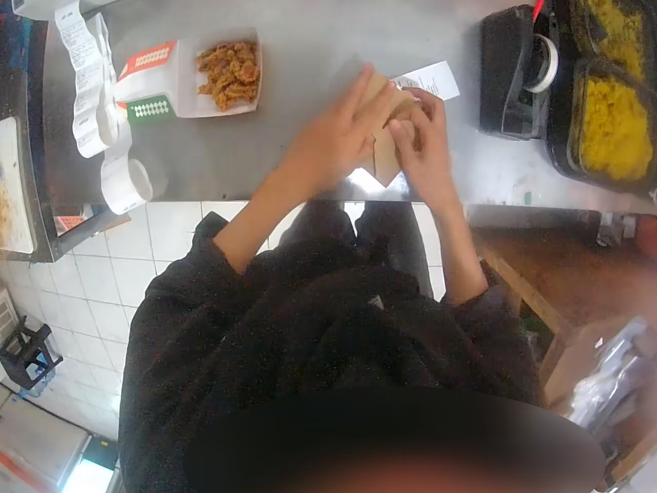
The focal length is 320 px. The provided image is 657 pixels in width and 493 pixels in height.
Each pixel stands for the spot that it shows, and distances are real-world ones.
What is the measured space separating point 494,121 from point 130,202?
0.546 metres

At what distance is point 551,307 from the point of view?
2.490ft

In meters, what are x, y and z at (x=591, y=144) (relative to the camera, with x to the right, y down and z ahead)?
(0.448, -0.164, 0.373)

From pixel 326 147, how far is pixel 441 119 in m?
0.144

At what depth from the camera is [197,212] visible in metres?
1.337

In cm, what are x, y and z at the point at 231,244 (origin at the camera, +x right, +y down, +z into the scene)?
(-10.8, -0.2, 34.1)

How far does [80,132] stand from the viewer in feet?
1.142

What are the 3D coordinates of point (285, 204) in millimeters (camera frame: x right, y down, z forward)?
(-47, -46, 340)

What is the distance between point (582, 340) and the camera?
665mm

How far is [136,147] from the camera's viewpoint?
44.0cm

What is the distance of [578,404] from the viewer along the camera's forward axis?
2.459ft

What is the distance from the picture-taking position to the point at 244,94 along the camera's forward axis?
0.371 m

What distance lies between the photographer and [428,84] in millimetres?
387

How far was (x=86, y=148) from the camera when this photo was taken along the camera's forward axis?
36.2cm
